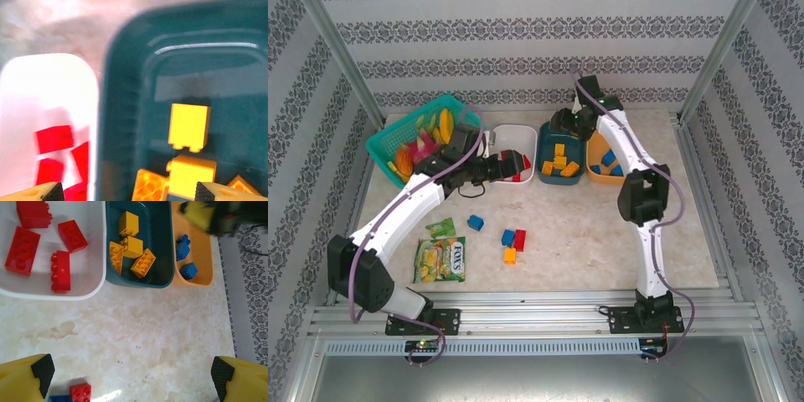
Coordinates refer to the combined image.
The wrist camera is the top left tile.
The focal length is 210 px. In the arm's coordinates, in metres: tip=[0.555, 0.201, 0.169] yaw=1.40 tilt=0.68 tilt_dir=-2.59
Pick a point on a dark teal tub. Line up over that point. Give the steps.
Dark teal tub: pixel (123, 115)
Where the gripper would land: (195, 150)
Error right in the picture ~ -0.071 m
Error up in the picture ~ 0.037 m
Picture right, in the arm's axes = (cos(yaw), sin(yaw)) = (cos(1.40), sin(1.40)) = (0.170, 0.985)
Picture up, in the arm's axes = (-sin(yaw), cos(yaw)) = (-0.985, 0.170)
Move = error right * picture right + error up * picture up = -0.071 * (0.170, 0.985) + 0.037 * (-0.985, 0.170) = (-0.049, -0.064) m
Goal = tip + move = (0.555, 0.201) + (-0.049, -0.064) = (0.506, 0.137) m
Distance to move = sqrt((-0.049)**2 + (-0.064)**2) = 0.081 m
Already lined up (within 0.02 m)? 0.081 >= 0.02, so no
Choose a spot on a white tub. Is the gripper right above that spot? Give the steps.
White tub: pixel (42, 88)
Where the gripper would land: (195, 150)
Error right in the picture ~ -0.220 m
Error up in the picture ~ 0.081 m
Picture right, in the arm's axes = (cos(yaw), sin(yaw)) = (cos(1.40), sin(1.40)) = (0.170, 0.985)
Picture up, in the arm's axes = (-sin(yaw), cos(yaw)) = (-0.985, 0.170)
Move = error right * picture right + error up * picture up = -0.220 * (0.170, 0.985) + 0.081 * (-0.985, 0.170) = (-0.117, -0.203) m
Goal = tip + move = (0.555, 0.201) + (-0.117, -0.203) = (0.438, -0.002) m
Distance to move = sqrt((-0.117)**2 + (-0.203)**2) = 0.234 m
Lined up (within 0.02 m)? 0.234 >= 0.02, so no
